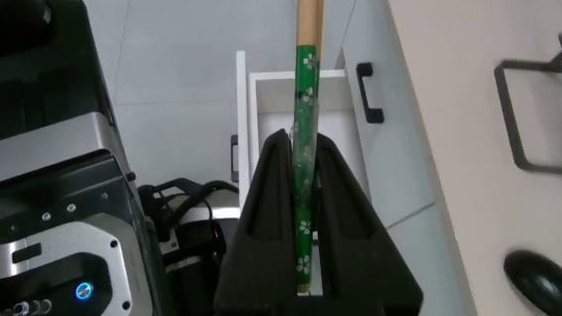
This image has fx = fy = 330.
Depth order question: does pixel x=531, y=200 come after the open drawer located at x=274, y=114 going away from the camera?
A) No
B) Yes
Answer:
A) No
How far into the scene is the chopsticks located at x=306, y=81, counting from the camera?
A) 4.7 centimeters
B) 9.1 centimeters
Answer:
B) 9.1 centimeters
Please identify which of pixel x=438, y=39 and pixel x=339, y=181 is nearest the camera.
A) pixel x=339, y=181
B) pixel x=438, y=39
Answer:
A) pixel x=339, y=181
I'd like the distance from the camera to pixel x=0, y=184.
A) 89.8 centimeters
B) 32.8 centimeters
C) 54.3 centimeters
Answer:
B) 32.8 centimeters
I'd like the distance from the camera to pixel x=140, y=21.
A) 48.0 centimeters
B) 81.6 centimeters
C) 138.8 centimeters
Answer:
C) 138.8 centimeters
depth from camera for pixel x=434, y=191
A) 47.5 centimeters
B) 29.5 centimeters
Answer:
B) 29.5 centimeters
